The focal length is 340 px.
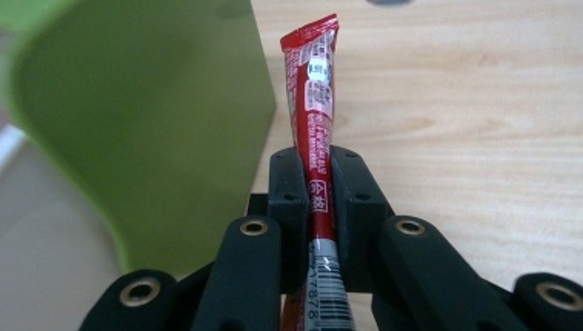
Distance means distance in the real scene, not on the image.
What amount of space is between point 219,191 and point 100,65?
0.259ft

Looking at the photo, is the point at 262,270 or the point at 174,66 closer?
the point at 262,270

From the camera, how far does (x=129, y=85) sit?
0.300ft

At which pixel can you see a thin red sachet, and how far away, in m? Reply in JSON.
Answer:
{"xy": [313, 108], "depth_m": 0.116}

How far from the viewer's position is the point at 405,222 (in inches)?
2.92

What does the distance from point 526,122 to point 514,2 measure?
0.132m

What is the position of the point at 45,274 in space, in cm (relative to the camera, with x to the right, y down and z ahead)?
(-5.6, 2.5, 7.4)

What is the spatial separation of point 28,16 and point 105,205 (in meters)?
0.046

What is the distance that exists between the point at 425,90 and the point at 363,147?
0.202 feet

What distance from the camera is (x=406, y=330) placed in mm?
61

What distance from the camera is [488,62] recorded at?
225mm

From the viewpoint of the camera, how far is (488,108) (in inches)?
7.89

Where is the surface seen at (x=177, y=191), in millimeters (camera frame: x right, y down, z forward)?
(-41, 9, 118)

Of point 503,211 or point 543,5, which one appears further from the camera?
point 543,5

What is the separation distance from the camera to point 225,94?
151mm

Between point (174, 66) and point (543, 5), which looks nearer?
point (174, 66)

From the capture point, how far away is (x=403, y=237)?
6.9 cm

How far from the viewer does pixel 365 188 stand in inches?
3.19
